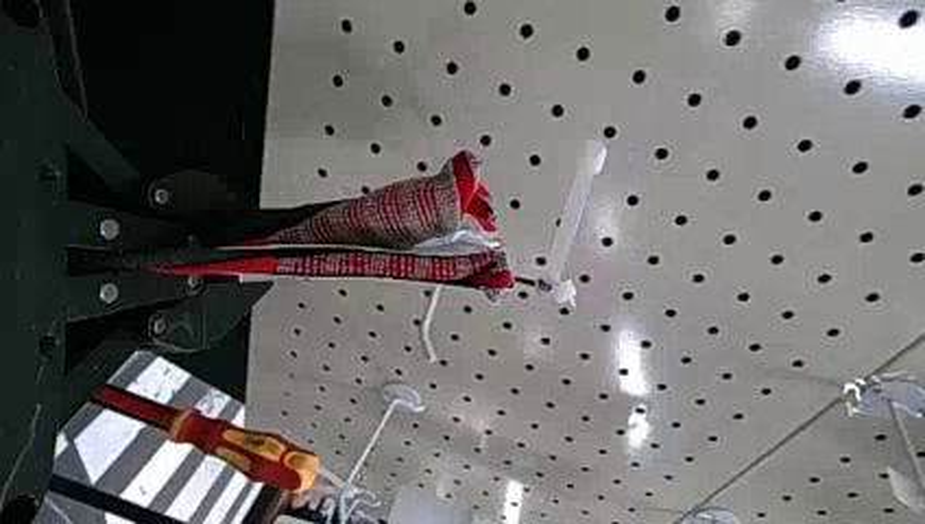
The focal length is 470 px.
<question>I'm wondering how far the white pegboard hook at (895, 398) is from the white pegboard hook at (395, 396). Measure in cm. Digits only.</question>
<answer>33.7</answer>
